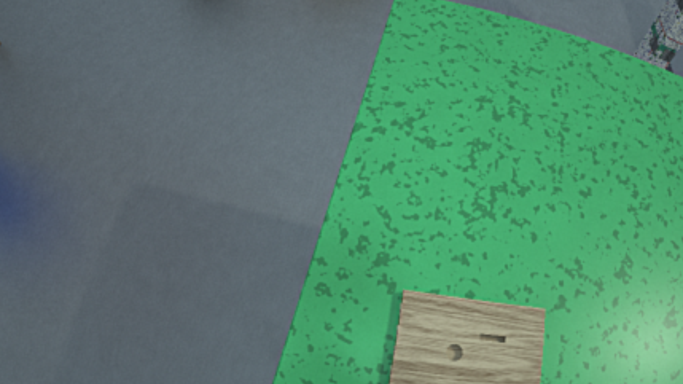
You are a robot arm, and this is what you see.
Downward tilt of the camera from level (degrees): 63
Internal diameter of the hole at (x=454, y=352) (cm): 1.4
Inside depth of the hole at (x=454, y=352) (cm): 0.6
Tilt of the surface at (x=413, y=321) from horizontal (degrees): 0
